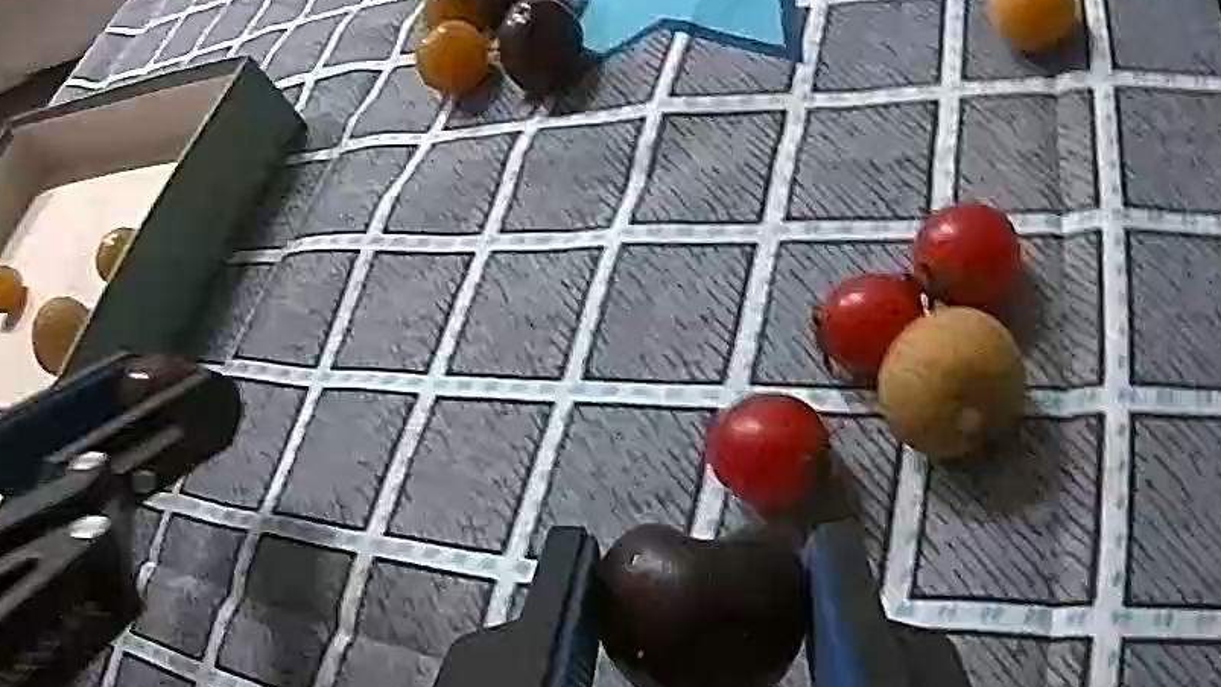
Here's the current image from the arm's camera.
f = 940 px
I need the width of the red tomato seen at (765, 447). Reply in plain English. For the red tomato seen at (765, 447), the width is 0.8 inches.
